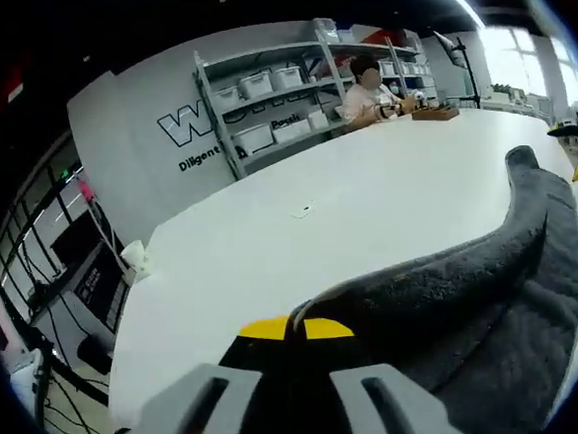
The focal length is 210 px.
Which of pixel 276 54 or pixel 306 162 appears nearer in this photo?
pixel 306 162

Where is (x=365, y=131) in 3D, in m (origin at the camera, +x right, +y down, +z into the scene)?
(0.428, -0.486, 1.061)

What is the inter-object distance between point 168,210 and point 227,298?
242.6 centimetres

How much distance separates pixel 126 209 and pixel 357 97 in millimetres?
2635

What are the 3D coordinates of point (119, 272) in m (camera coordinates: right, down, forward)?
(-1.971, 0.612, 1.749)

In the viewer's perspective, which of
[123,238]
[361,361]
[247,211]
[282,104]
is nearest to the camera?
[361,361]

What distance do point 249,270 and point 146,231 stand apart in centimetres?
245.9

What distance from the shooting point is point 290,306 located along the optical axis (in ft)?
0.755

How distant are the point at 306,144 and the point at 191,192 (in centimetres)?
166.7

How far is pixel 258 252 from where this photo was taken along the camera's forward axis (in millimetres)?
361

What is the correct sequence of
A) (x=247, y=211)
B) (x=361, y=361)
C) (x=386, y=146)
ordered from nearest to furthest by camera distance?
(x=361, y=361), (x=247, y=211), (x=386, y=146)

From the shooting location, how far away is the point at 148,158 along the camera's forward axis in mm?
1997

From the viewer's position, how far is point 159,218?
7.212 ft

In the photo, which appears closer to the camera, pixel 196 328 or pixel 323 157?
pixel 196 328

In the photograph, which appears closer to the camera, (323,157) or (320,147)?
(323,157)

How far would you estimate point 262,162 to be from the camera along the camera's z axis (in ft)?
8.503

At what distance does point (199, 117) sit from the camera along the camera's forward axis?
7.147ft

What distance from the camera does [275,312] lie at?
9.00 inches

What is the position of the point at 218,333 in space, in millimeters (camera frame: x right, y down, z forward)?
(-89, 146, 223)

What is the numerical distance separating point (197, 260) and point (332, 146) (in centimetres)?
79.2

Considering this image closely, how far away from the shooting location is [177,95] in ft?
6.450

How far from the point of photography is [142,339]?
23.9 cm

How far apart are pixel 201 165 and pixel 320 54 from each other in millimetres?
2450
